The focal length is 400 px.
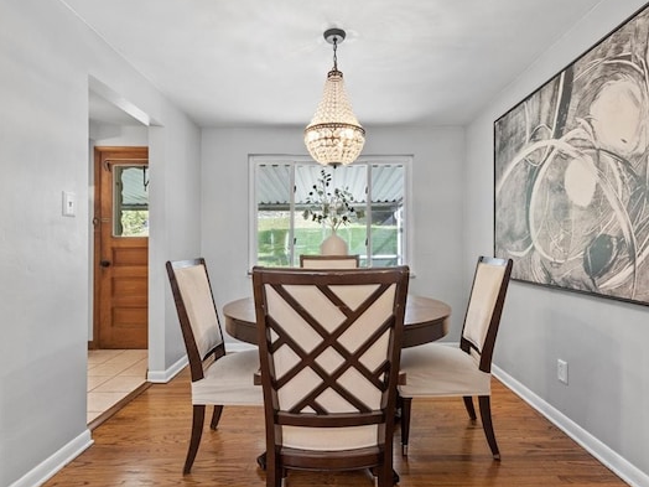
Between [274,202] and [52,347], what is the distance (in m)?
2.76

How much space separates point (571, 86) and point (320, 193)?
2607 millimetres

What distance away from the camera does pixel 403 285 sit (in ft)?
4.15

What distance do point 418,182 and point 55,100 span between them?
3.26 m

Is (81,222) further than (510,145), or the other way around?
(510,145)

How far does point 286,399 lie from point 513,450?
1496mm

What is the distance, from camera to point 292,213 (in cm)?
445

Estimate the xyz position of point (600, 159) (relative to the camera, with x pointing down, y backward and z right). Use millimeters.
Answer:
(-428, -2030, 1401)

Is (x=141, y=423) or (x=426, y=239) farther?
(x=426, y=239)

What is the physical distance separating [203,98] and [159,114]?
0.41 metres

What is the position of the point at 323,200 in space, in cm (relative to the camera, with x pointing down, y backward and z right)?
(-47, -437, 0)

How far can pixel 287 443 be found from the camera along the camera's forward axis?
1377 millimetres

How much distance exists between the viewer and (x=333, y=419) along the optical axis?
1.32 metres

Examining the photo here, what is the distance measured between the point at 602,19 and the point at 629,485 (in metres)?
2.28

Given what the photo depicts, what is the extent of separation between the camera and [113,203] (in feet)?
14.3

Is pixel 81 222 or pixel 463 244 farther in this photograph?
pixel 463 244

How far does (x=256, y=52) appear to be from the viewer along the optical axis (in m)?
2.63

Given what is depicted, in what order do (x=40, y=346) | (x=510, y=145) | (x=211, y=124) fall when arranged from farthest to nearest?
(x=211, y=124)
(x=510, y=145)
(x=40, y=346)

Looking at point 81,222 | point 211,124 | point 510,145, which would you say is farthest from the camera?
point 211,124

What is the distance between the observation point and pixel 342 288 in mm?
1260

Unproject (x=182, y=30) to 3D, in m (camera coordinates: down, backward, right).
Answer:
(-1.23, -2.37, -0.82)

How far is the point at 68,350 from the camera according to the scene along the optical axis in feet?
6.98

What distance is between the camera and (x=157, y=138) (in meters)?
3.36
